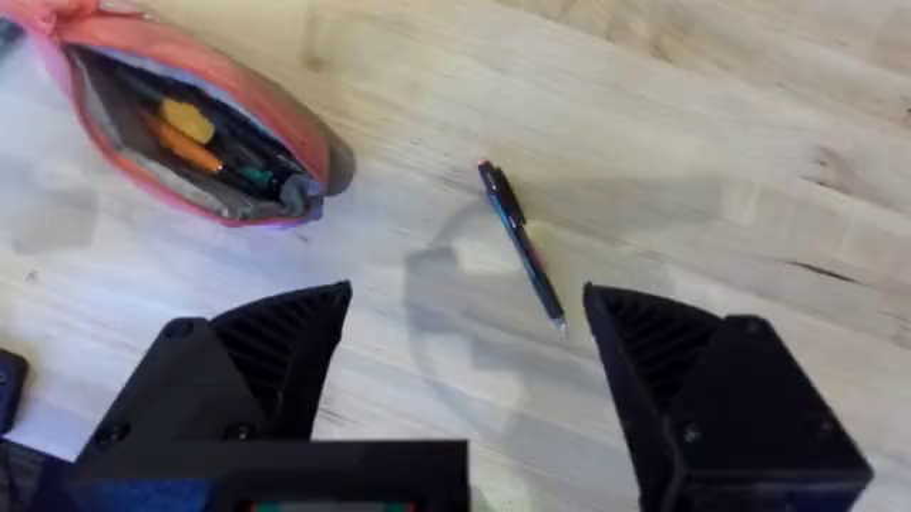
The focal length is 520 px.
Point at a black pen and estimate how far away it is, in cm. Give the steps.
Position in the image: (523, 245)
Edge pixels: (484, 161), (564, 329)
Apparent size = sqrt((564 - 484)**2 + (329 - 161)**2) = 186 px
Real size ~ 13.9 cm
Depth = focal length * real size / apparent size = 520 * 13.9 / 186 = 38.9 cm
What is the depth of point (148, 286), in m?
0.406
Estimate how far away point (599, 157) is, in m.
0.382
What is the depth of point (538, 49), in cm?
37.7
